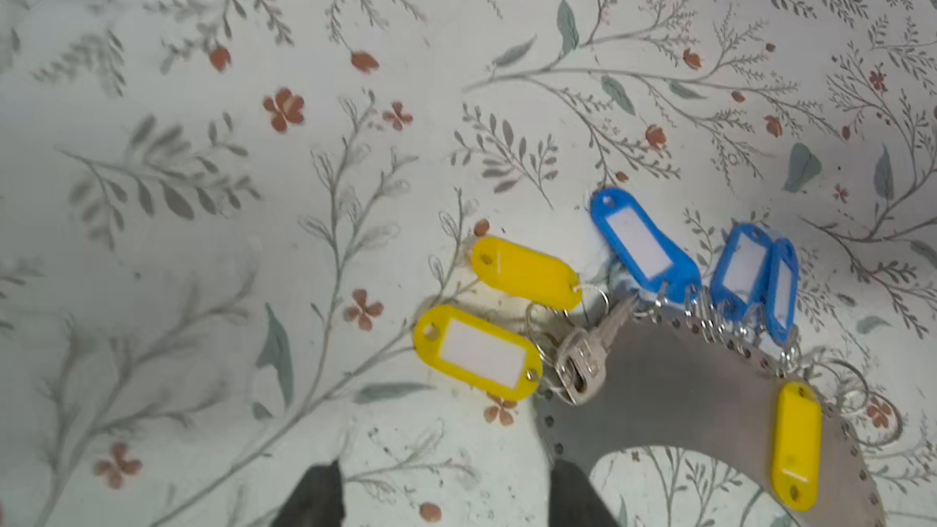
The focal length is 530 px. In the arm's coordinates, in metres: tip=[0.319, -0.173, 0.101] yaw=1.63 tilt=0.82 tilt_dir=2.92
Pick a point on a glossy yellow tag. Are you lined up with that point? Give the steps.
Glossy yellow tag: at (479, 353)
Going straight down, the gripper lands at: (357, 437)
Error right in the picture ~ 0.043 m
Error up in the picture ~ 0.026 m
Picture right, in the arm's axes = (cos(yaw), sin(yaw)) = (cos(1.63), sin(1.63)) = (-0.059, 0.998)
Picture up, in the arm's axes = (-sin(yaw), cos(yaw)) = (-0.998, -0.059)
Move = error right * picture right + error up * picture up = 0.043 * (-0.059, 0.998) + 0.026 * (-0.998, -0.059) = (-0.028, 0.041) m
Goal = tip + move = (0.319, -0.173) + (-0.028, 0.041) = (0.291, -0.132) m
Distance to move = sqrt((-0.028)**2 + 0.041**2) = 0.050 m
Lined up (within 0.02 m)? 0.050 >= 0.02, so no
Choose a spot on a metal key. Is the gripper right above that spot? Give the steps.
Metal key: at (584, 349)
Going straight down, the gripper lands at: (357, 437)
Error right in the picture ~ 0.087 m
Error up in the picture ~ 0.027 m
Picture right, in the arm's axes = (cos(yaw), sin(yaw)) = (cos(1.63), sin(1.63)) = (-0.059, 0.998)
Picture up, in the arm's axes = (-sin(yaw), cos(yaw)) = (-0.998, -0.059)
Move = error right * picture right + error up * picture up = 0.087 * (-0.059, 0.998) + 0.027 * (-0.998, -0.059) = (-0.032, 0.085) m
Goal = tip + move = (0.319, -0.173) + (-0.032, 0.085) = (0.287, -0.088) m
Distance to move = sqrt((-0.032)**2 + 0.085**2) = 0.091 m
Lined up (within 0.02 m)? 0.091 >= 0.02, so no
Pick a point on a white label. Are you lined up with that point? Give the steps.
White label: at (647, 255)
Going straight down, the gripper lands at: (357, 437)
Error right in the picture ~ 0.121 m
Error up in the picture ~ 0.063 m
Picture right, in the arm's axes = (cos(yaw), sin(yaw)) = (cos(1.63), sin(1.63)) = (-0.059, 0.998)
Picture up, in the arm's axes = (-sin(yaw), cos(yaw)) = (-0.998, -0.059)
Move = error right * picture right + error up * picture up = 0.121 * (-0.059, 0.998) + 0.063 * (-0.998, -0.059) = (-0.070, 0.117) m
Goal = tip + move = (0.319, -0.173) + (-0.070, 0.117) = (0.249, -0.056) m
Distance to move = sqrt((-0.070)**2 + 0.117**2) = 0.136 m
Lined up (within 0.02 m)? 0.136 >= 0.02, so no
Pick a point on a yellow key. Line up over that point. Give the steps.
Yellow key: at (799, 416)
Going straight down, the gripper lands at: (357, 437)
Error right in the picture ~ 0.193 m
Error up in the picture ~ 0.001 m
Picture right, in the arm's axes = (cos(yaw), sin(yaw)) = (cos(1.63), sin(1.63)) = (-0.059, 0.998)
Picture up, in the arm's axes = (-sin(yaw), cos(yaw)) = (-0.998, -0.059)
Move = error right * picture right + error up * picture up = 0.193 * (-0.059, 0.998) + 0.001 * (-0.998, -0.059) = (-0.012, 0.193) m
Goal = tip + move = (0.319, -0.173) + (-0.012, 0.193) = (0.307, 0.020) m
Distance to move = sqrt((-0.012)**2 + 0.193**2) = 0.193 m
Already lined up (within 0.02 m)? 0.193 >= 0.02, so no
